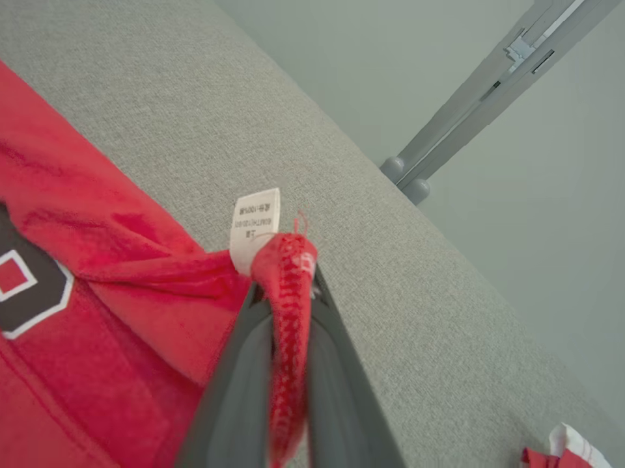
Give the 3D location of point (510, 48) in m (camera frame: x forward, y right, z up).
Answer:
(0.478, 0.280, 0.264)

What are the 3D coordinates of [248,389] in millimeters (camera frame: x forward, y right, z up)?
(61, -12, -30)

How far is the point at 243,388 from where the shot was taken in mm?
61

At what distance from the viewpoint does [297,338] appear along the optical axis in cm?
7.3

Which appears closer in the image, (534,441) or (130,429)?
(130,429)

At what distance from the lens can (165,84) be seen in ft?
0.799

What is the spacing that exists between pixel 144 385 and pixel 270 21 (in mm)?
752

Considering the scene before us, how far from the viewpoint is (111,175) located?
159 millimetres

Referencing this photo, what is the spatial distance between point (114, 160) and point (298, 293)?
0.557ft

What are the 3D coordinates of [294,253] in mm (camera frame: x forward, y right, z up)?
(85, -5, -5)

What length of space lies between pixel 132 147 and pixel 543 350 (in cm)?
38.7

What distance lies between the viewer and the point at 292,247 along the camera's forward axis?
0.087m

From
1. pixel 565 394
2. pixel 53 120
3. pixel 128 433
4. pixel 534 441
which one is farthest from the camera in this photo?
pixel 565 394

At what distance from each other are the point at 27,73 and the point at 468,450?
371mm

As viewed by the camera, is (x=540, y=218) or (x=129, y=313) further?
(x=540, y=218)

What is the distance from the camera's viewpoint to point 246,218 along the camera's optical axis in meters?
0.117

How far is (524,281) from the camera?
1.963ft

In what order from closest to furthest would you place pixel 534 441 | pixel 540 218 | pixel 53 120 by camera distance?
pixel 53 120 → pixel 534 441 → pixel 540 218

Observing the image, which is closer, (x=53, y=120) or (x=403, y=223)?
(x=53, y=120)

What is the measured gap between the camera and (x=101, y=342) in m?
0.133

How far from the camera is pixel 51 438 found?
4.14 inches

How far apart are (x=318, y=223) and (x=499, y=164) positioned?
441 millimetres

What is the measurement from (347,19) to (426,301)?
0.550 m
